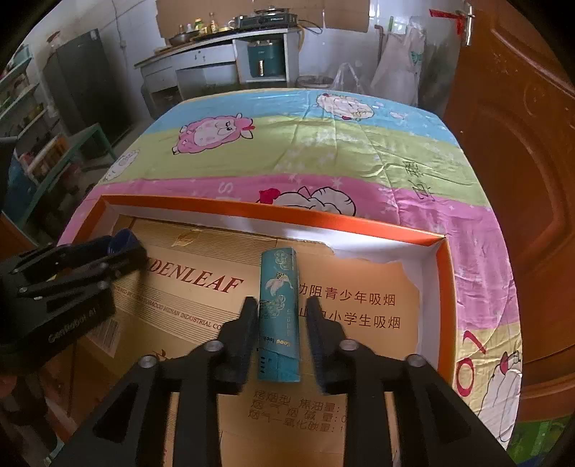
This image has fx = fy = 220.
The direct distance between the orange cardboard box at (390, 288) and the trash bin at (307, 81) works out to 170.3 cm.
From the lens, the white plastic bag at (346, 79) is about 80.1 cm away.
